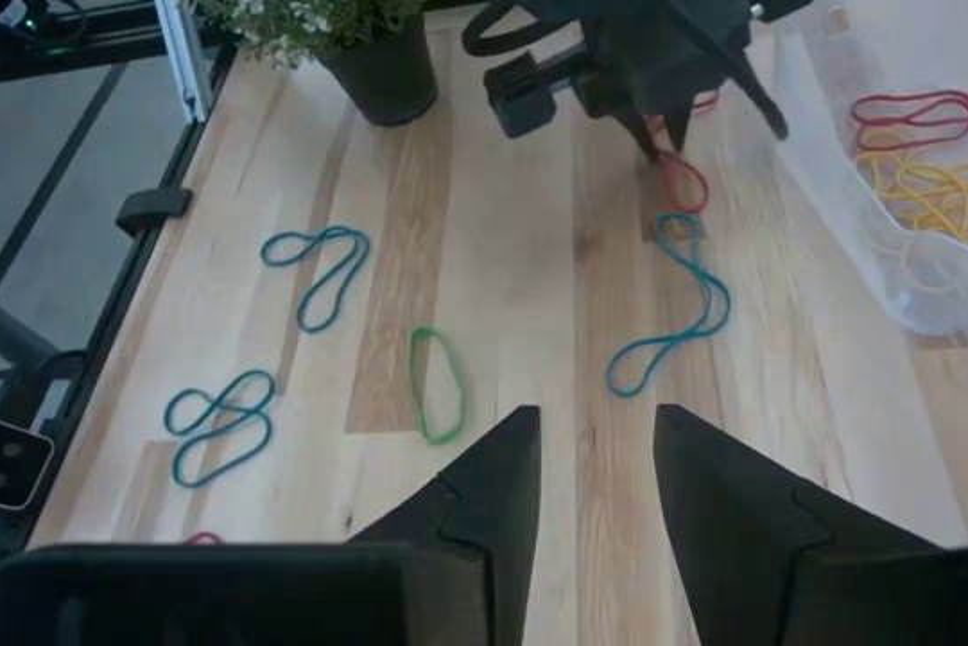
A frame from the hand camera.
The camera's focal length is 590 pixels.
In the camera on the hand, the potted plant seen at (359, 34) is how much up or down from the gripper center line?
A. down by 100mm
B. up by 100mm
B.
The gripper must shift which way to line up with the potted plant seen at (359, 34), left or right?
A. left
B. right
A.
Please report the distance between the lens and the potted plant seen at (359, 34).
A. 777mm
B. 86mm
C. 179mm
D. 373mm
D.
